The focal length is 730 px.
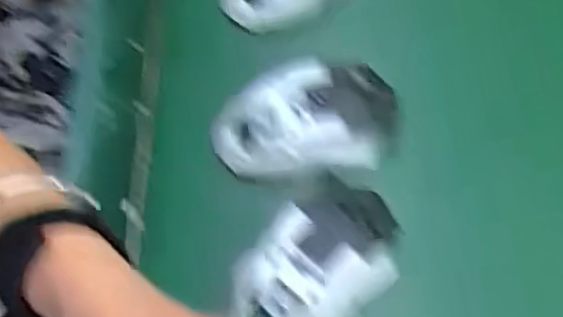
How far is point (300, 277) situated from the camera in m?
0.404

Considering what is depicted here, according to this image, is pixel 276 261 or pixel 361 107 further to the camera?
pixel 361 107

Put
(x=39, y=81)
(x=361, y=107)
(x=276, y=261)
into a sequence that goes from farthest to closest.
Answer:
1. (x=39, y=81)
2. (x=361, y=107)
3. (x=276, y=261)

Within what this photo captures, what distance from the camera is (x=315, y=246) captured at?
0.408 metres

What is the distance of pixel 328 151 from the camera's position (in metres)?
0.444

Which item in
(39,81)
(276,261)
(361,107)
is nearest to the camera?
(276,261)

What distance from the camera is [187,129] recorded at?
0.798 meters

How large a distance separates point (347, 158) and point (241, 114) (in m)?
0.072

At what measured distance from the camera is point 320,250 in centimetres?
40.8

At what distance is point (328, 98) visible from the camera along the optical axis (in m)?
0.450

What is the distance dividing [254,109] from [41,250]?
184 mm

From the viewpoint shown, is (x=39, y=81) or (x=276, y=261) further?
(x=39, y=81)

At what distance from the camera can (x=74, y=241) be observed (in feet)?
1.017

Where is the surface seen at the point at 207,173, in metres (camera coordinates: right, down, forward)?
(-0.081, 0.016, 0.810)

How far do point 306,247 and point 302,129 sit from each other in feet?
0.244

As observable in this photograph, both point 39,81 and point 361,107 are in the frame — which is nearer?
point 361,107

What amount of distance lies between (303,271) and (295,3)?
202 mm

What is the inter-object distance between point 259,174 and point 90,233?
0.160 m

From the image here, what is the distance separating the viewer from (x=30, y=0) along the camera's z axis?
1049 millimetres

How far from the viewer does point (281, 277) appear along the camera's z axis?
405mm

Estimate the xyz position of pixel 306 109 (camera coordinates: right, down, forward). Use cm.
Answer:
(1.6, -3.1, 45.3)

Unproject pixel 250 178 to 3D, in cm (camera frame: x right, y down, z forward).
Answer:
(-1.9, 1.2, 46.1)
